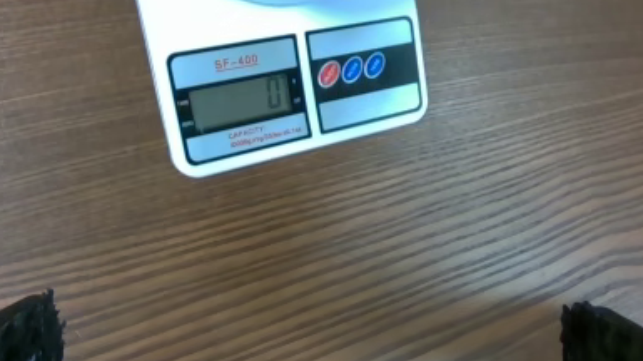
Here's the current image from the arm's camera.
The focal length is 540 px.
- point x=642, y=61 depth beyond point x=24, y=126 (inches): 6.5
- depth offset point x=455, y=141 relative to point x=59, y=176 (inches): 3.5
- point x=214, y=76 depth (inches): 10.4
- point x=129, y=321 depth (from camera) (inches): 10.9
- point x=55, y=204 distance from viewpoint (inches): 10.2
